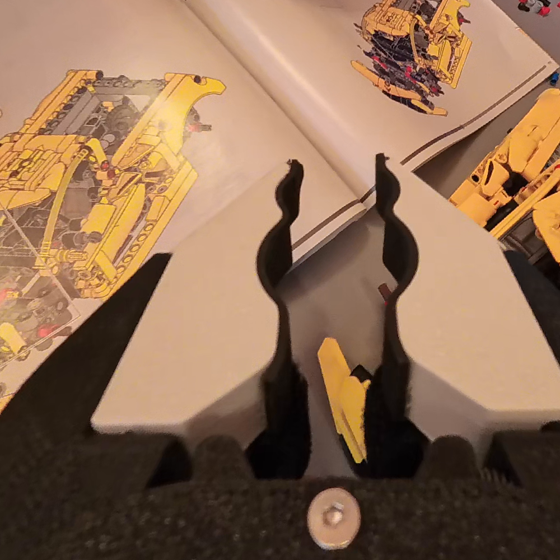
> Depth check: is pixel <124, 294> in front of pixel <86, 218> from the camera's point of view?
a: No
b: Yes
b
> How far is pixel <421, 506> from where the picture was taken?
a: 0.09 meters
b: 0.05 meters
b
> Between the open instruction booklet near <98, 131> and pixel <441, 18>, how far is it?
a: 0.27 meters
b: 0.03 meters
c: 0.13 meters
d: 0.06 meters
a
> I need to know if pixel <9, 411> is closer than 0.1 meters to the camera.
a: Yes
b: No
a
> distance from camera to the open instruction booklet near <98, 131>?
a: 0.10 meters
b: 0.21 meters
b
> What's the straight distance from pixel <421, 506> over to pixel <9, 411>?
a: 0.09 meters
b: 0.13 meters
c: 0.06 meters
c
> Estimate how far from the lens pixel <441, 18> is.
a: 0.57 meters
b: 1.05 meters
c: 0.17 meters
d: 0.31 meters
d
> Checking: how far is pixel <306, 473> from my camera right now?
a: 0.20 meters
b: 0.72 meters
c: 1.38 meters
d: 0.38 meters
a
